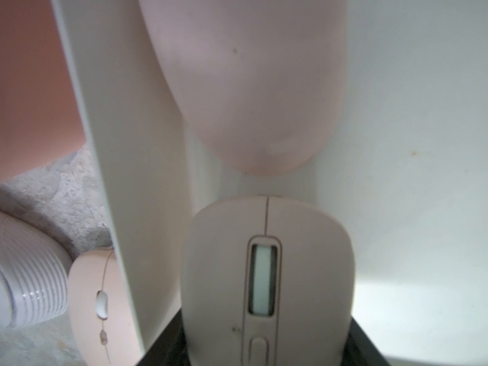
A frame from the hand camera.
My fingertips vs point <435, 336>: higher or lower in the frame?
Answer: higher
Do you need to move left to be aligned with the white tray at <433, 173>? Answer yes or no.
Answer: no
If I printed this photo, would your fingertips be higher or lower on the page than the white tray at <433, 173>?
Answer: lower
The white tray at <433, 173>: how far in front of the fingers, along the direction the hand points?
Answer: 13 millimeters
